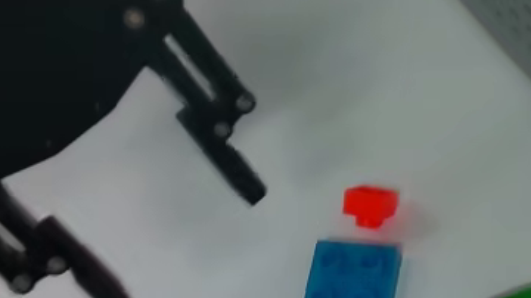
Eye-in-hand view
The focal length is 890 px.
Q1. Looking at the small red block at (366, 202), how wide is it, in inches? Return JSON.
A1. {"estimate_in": 0.8}

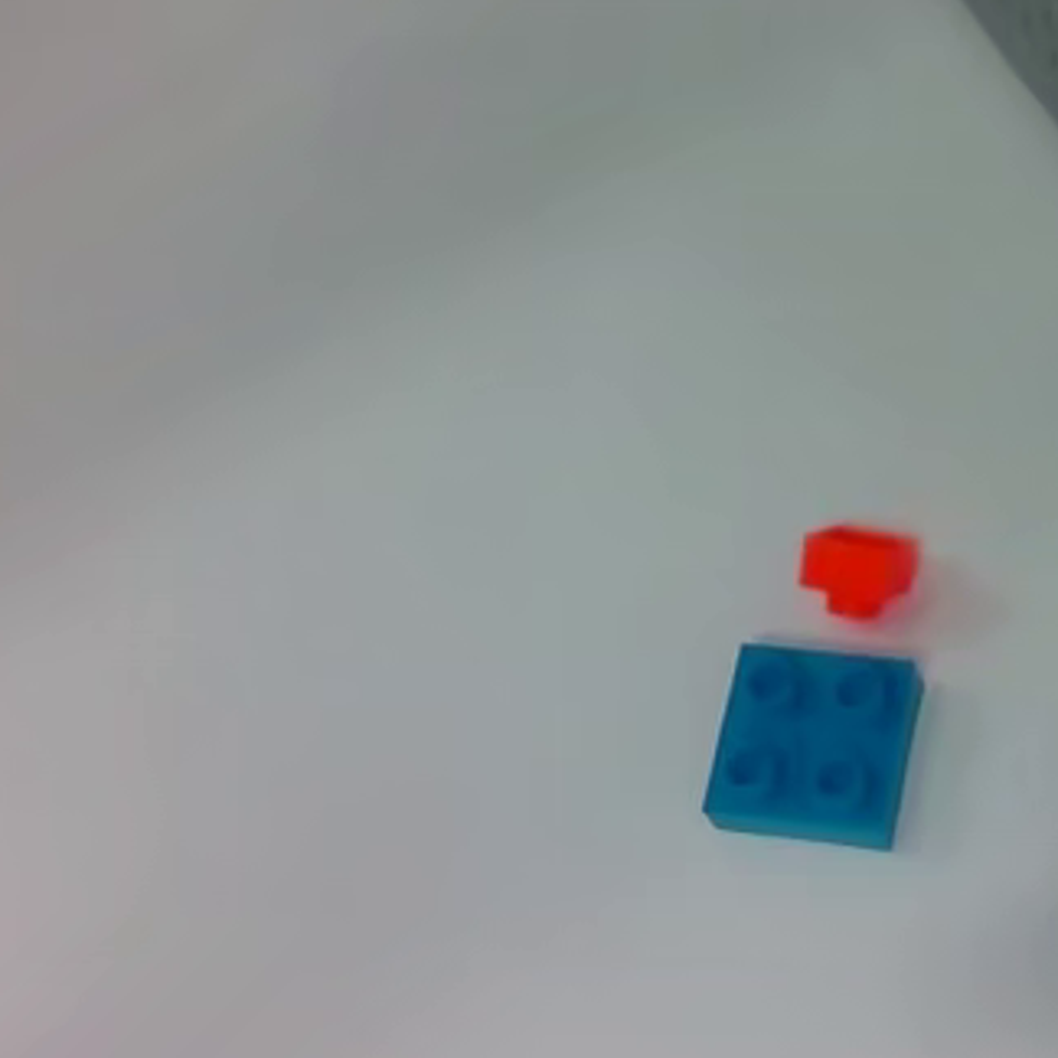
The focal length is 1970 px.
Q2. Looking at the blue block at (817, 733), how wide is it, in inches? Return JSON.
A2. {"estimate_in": 1.2}

